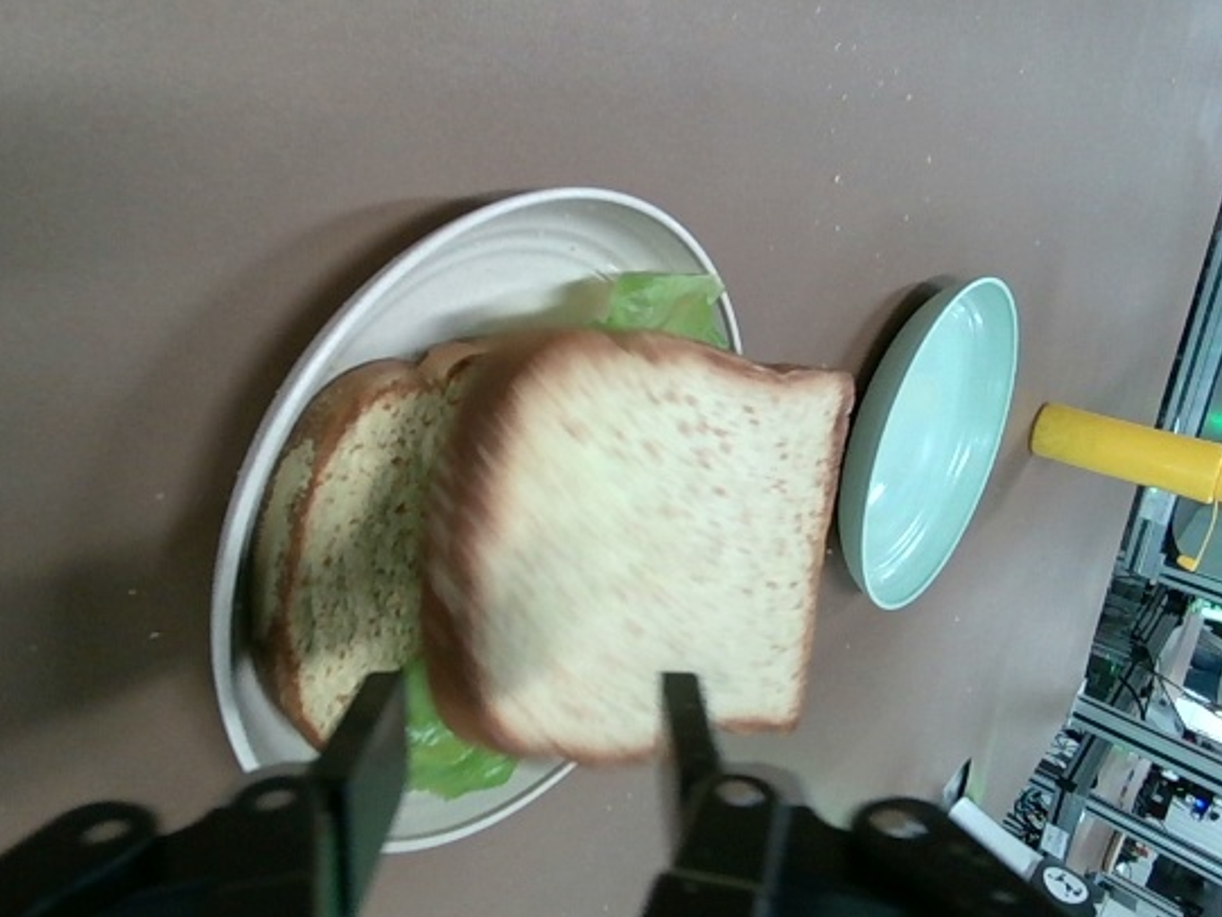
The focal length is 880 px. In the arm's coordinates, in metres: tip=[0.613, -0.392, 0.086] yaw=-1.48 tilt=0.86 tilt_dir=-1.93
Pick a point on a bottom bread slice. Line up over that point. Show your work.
Bottom bread slice: pixel (344, 559)
Spot straight below the gripper: (326, 565)
Offset right in the picture: about 0.005 m
Offset up in the picture: about -0.001 m
Picture right, in the arm's axes = (cos(yaw), sin(yaw)) = (cos(-1.48), sin(-1.48)) = (0.091, -0.996)
Picture up, in the arm's axes = (-sin(yaw), cos(yaw)) = (0.996, 0.091)
Move = offset right * picture right + offset up * picture up = 0.005 * (0.091, -0.996) + (-0.001) * (0.996, 0.091) = (-0.001, -0.005) m
New position = tip + move = (0.613, -0.392) + (-0.001, -0.005) = (0.612, -0.397) m
Distance to move = sqrt((-0.001)^2 + (-0.005)^2) = 0.005 m
Already lined up (within 0.02 m)? 0.005 < 0.02, so yes
